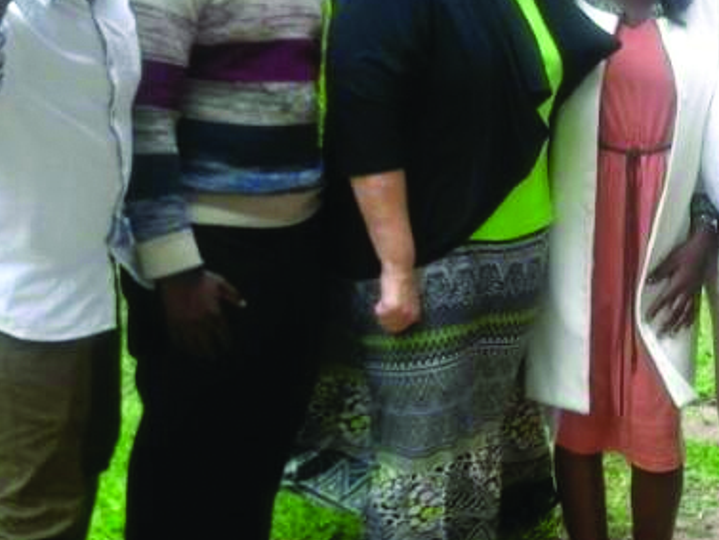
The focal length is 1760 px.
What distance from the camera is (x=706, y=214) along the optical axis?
3.60 metres

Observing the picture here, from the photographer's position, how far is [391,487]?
139 inches

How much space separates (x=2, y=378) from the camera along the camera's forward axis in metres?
2.97

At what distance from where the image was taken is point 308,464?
3936 millimetres

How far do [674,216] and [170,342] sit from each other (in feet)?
3.44

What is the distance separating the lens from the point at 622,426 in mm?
3667

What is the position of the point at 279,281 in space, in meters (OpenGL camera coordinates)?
(-0.15, -0.02, -3.33)

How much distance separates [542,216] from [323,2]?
61 centimetres

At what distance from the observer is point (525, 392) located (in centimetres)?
380

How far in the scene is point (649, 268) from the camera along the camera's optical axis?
358 centimetres

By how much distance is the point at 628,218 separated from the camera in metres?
3.58

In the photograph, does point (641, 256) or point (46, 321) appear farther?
point (641, 256)

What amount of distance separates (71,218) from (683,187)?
1.28 metres

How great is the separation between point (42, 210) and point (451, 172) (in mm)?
810

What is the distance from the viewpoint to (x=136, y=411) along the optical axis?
5051 mm

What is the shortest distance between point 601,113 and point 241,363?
891 mm

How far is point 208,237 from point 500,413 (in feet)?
2.50

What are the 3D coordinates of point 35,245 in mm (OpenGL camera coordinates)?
(-529, 42, -2952)

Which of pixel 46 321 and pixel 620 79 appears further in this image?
pixel 620 79

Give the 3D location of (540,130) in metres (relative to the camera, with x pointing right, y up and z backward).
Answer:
(0.35, 0.27, -3.39)
